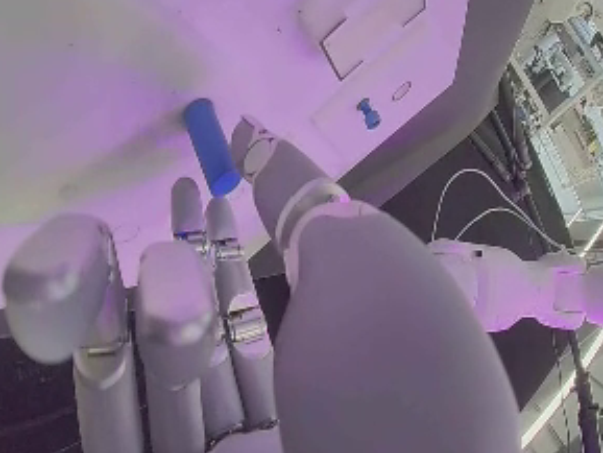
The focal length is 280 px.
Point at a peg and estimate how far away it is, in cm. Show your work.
Pixel: (209, 147)
Edge pixels: (192, 100), (228, 192)
Size in pixels = √((228 − 192)² + (192 − 100)²) = 99 px
Actual size ≈ 4.7 cm
Distance from the camera = focal length × actual size ÷ size in pixels = 280 × 4.7 ÷ 99 = 13.3 cm
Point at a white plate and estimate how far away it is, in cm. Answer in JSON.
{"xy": [99, 11], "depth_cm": 7.3}
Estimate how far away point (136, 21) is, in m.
0.086
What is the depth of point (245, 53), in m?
0.131
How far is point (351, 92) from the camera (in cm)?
21.0
